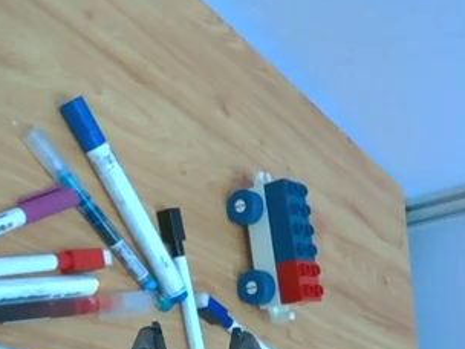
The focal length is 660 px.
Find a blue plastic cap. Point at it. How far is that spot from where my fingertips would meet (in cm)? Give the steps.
Where the fingertips would meet: pixel (204, 345), depth ≈ 14.9 cm
Blue plastic cap: pixel (78, 120), depth ≈ 39.3 cm
Ahead = object depth - fingertip depth = 39.3 - 14.9 = 24.4 cm
Right of the fingertips ≈ -7.7 cm
Down from the fingertips ≈ -10.5 cm
Distance = √(ahead² + right² + down²) = √(24.4² + (-7.7)² + (-10.5)²) = 27.7 cm
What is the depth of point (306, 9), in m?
0.57
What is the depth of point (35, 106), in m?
0.38
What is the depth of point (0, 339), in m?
0.33
